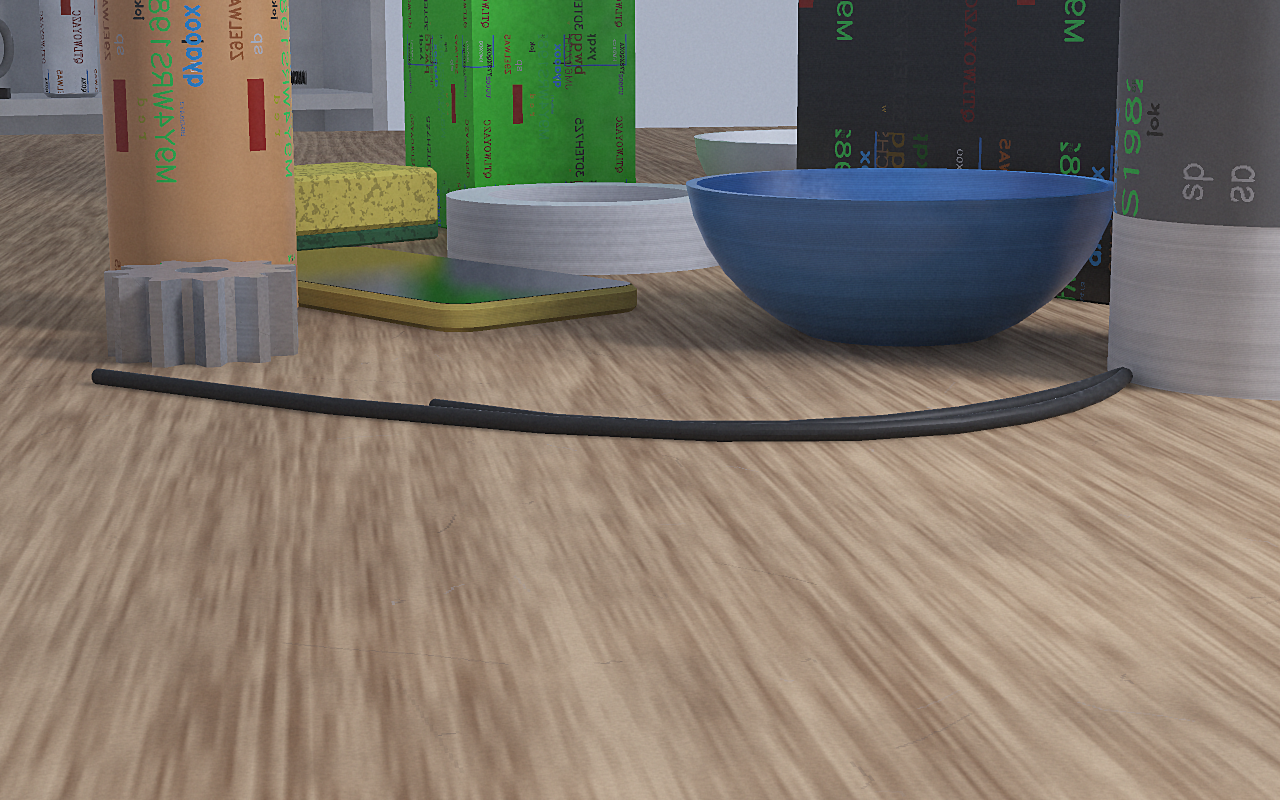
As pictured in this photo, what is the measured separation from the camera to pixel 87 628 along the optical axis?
12.05 inches

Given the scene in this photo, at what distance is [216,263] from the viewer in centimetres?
57.1

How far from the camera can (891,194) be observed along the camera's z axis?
64.1cm

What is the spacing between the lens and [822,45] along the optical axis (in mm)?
738

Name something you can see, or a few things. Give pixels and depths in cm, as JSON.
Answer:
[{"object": "phone", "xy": [450, 290], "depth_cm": 62.4}, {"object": "bowl", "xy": [901, 247], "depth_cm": 53.2}]

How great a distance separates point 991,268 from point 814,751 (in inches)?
11.96

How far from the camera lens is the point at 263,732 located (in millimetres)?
261

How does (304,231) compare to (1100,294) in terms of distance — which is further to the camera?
(304,231)

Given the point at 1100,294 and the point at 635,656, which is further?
the point at 1100,294

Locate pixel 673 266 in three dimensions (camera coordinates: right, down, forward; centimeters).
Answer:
(1.2, -4.7, 73.8)

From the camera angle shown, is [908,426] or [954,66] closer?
[908,426]

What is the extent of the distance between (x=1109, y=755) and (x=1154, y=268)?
26.5 cm

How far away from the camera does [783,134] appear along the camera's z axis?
0.950m

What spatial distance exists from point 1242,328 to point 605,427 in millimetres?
154

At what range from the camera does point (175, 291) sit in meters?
0.537

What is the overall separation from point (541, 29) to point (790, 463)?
48.0 cm

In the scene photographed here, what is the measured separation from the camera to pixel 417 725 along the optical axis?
26.3 cm

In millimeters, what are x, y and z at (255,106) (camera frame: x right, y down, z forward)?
(-107, -82, 583)
